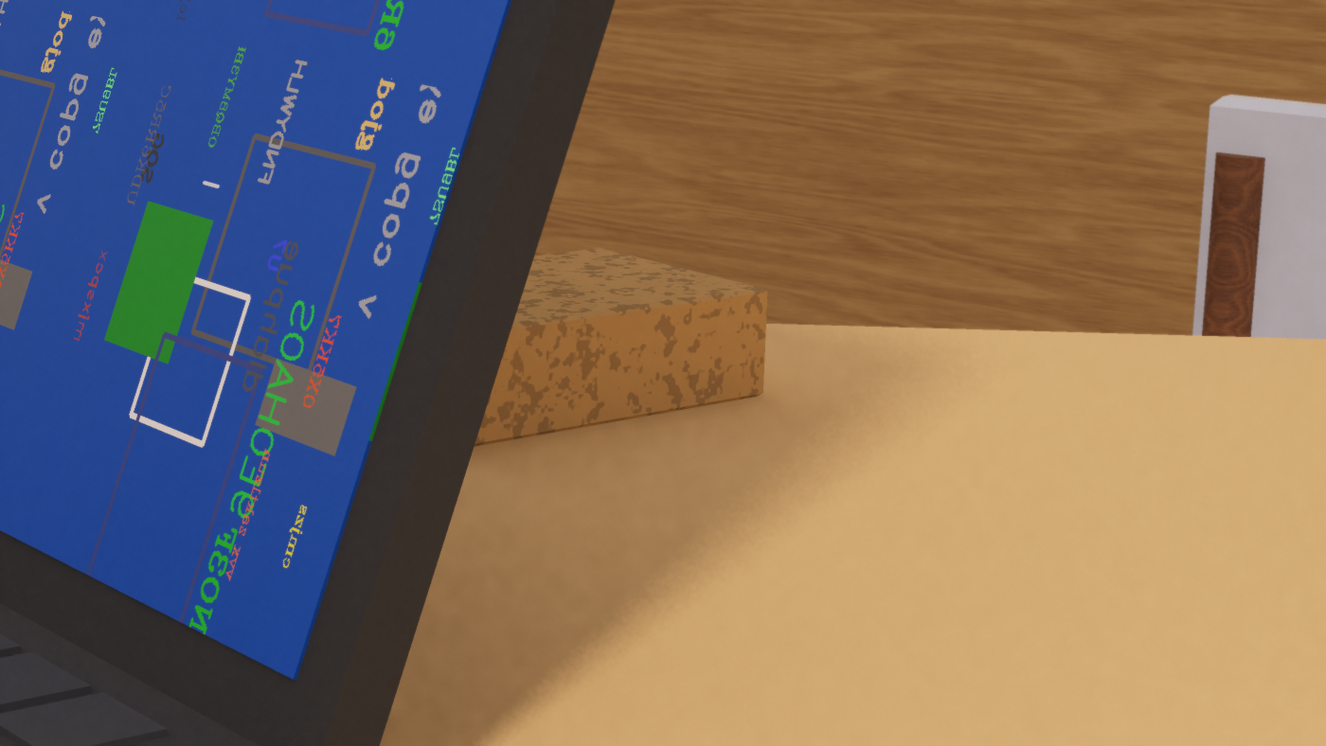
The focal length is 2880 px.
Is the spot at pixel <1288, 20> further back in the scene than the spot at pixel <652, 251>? No
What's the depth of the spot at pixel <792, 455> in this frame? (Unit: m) 0.54 m
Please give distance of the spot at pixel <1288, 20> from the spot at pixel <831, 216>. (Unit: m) 0.53 m
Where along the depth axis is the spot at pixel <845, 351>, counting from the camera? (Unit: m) 0.63 m
